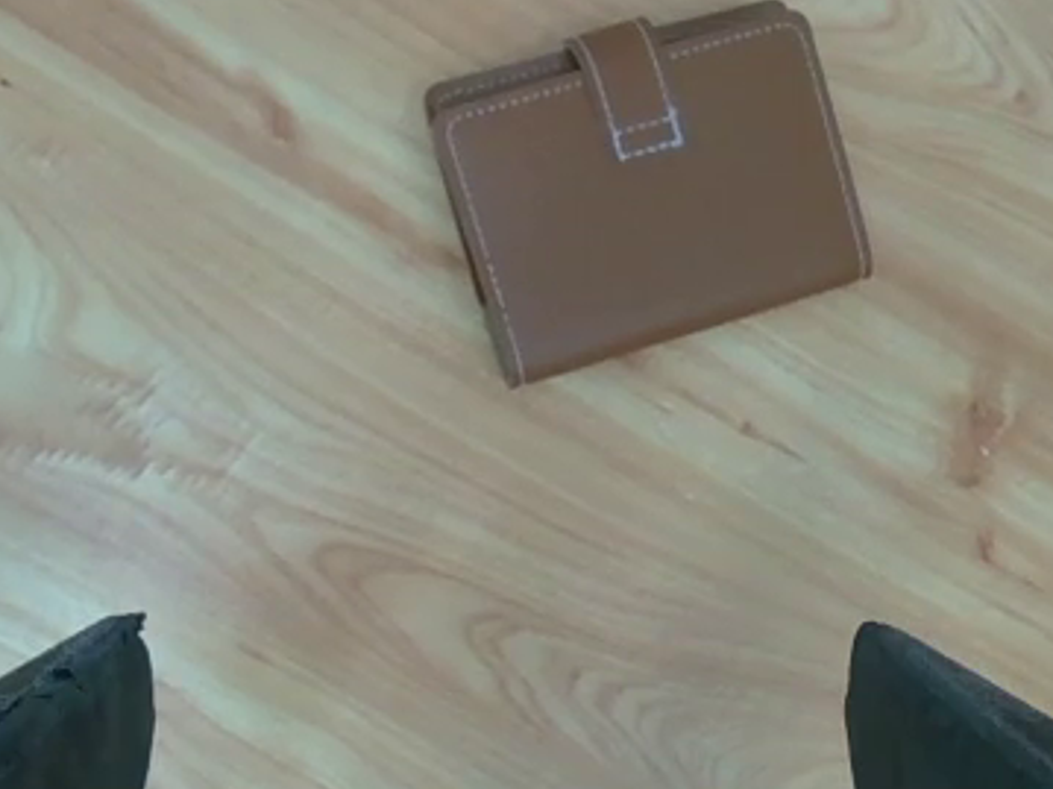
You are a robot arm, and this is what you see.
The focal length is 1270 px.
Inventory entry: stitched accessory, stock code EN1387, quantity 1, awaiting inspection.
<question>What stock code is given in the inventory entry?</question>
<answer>EN1387</answer>
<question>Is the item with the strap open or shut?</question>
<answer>Shut</answer>
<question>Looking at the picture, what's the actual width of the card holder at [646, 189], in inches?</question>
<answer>Approximately 4.2 inches.</answer>
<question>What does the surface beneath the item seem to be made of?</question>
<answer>Wood or wood-look laminate</answer>
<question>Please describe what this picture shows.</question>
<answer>A brown wallet-like case with pale stitching and a strap lies on a light wood-grain surface, with two dark gripper fingers at the bottom corners.</answer>
